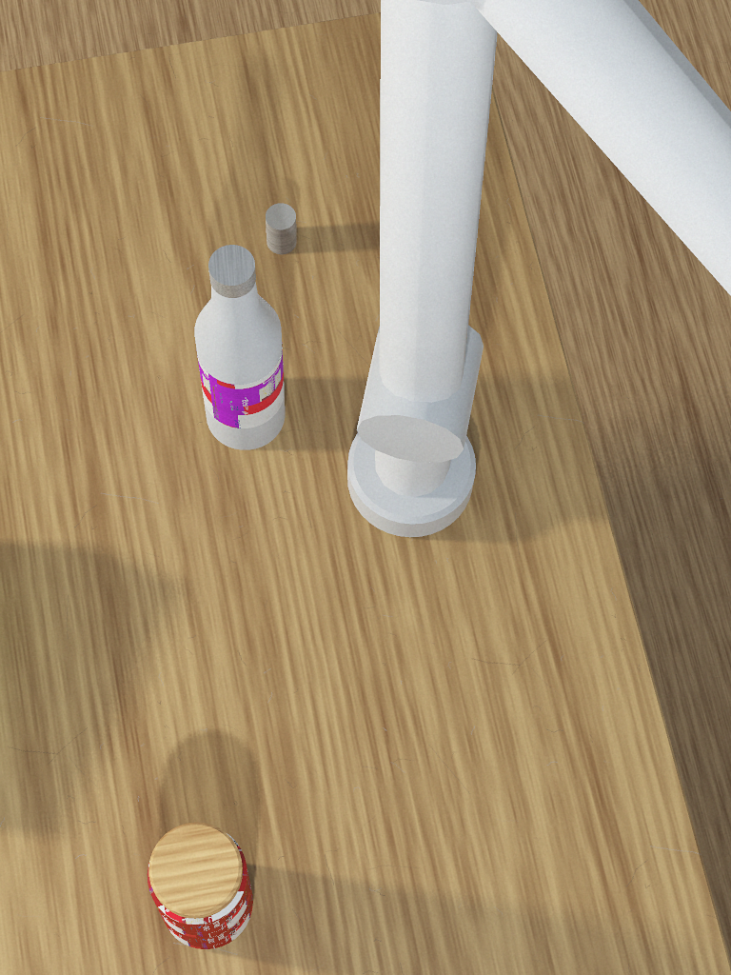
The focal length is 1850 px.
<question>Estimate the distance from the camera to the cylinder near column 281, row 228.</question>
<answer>4.7 feet</answer>
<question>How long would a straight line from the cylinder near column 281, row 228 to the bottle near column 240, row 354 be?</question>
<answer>0.7 feet</answer>
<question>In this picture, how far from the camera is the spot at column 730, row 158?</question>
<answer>2.7 feet</answer>
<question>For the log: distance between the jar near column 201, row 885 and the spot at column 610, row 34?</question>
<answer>2.0 feet</answer>
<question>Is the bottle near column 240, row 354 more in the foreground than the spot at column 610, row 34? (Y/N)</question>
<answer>N</answer>
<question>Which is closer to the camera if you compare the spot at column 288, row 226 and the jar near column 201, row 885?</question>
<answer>the jar near column 201, row 885</answer>
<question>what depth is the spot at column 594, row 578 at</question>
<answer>4.5 feet</answer>
